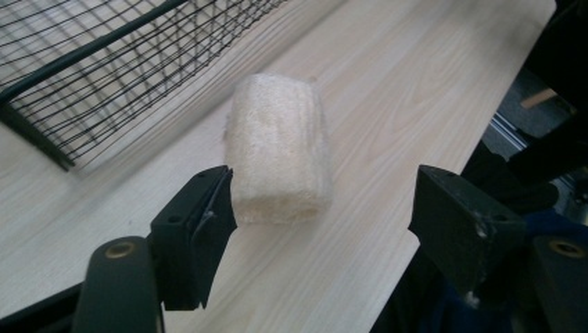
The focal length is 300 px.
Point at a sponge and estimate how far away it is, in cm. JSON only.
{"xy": [276, 157], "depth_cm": 15.5}
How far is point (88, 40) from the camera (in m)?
0.209
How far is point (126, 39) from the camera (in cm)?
21.9
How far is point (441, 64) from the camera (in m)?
0.309
